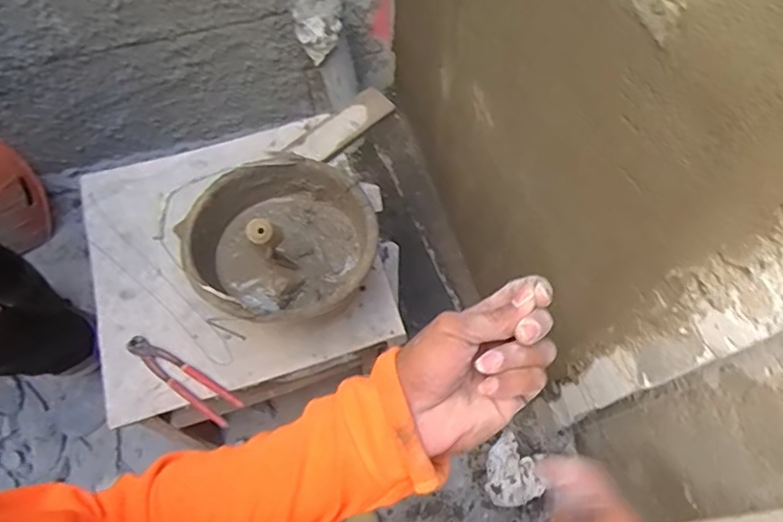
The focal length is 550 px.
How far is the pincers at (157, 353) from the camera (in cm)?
91.7
